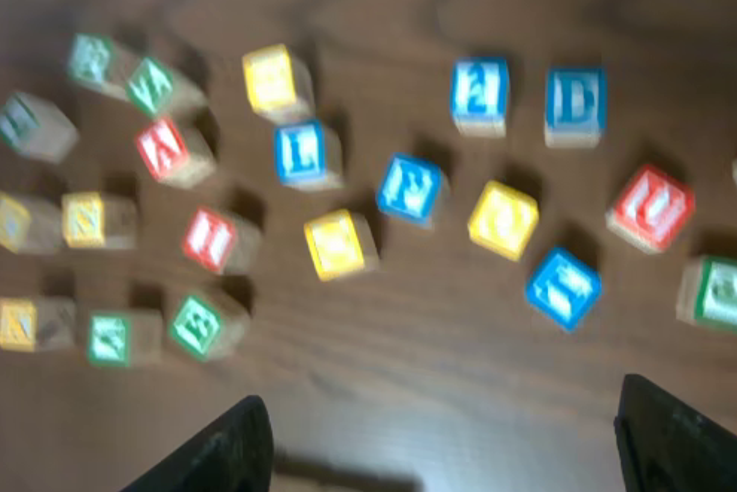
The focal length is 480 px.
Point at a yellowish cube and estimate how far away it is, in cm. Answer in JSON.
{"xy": [340, 240], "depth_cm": 27.9}
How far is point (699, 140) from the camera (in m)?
0.27
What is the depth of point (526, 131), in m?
0.29
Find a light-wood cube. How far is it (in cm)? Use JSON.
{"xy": [36, 127], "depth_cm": 32.9}
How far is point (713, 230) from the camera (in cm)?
26.4
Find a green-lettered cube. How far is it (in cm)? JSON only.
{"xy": [721, 303], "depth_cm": 23.5}
